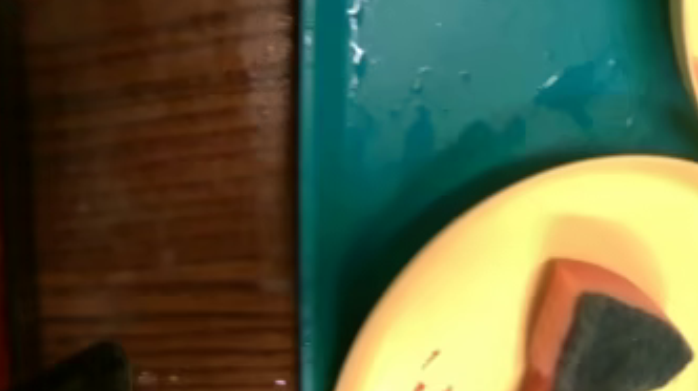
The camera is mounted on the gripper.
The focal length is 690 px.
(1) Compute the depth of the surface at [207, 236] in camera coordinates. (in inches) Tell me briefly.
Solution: Depth: 8.5 in.
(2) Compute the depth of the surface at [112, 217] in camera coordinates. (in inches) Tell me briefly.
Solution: Depth: 8.3 in.
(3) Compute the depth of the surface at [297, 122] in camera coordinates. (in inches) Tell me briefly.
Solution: Depth: 8.3 in.
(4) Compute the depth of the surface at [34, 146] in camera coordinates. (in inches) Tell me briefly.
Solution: Depth: 8.0 in.
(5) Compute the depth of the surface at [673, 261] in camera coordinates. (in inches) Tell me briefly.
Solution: Depth: 9.2 in.
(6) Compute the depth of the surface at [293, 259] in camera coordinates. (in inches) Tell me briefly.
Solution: Depth: 8.7 in.
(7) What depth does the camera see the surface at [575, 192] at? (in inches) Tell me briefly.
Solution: I'd say 8.5 in.
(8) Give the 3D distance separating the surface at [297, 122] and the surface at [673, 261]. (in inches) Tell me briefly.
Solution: That's roughly 5.5 in.
